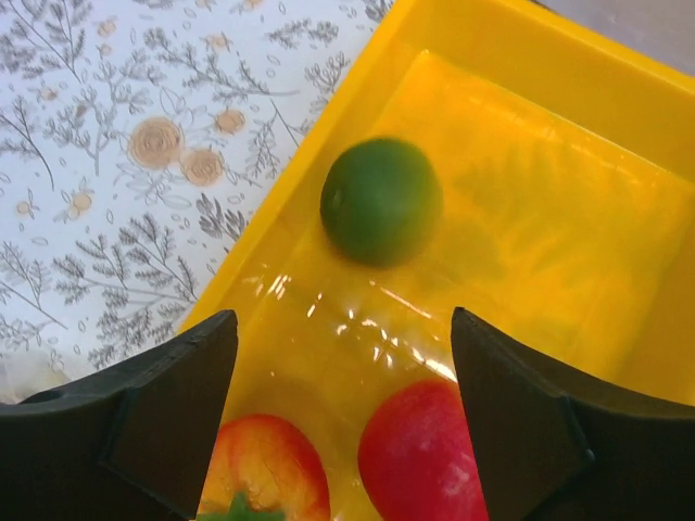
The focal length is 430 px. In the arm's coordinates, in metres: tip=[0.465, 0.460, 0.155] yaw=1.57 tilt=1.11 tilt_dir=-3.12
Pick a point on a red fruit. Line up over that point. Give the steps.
Red fruit: pixel (418, 471)
Where the gripper would land: (353, 341)
Offset right in the image ≈ 0.032 m
Offset up in the image ≈ -0.063 m
Image right, in the arm's axes = (cos(yaw), sin(yaw)) = (cos(1.57), sin(1.57)) = (0.001, 1.000)
Image up, in the arm's axes = (-sin(yaw), cos(yaw)) = (-1.000, 0.001)
Move = offset right * image right + offset up * image up = 0.032 * (0.001, 1.000) + (-0.063) * (-1.000, 0.001) = (0.063, 0.032) m
New position = tip + move = (0.465, 0.460) + (0.063, 0.032) = (0.528, 0.492) m
Length of the move = sqrt(0.063^2 + 0.032^2) = 0.071 m
Lined up before the move (within 0.02 m)? 0.071 >= 0.02, so no
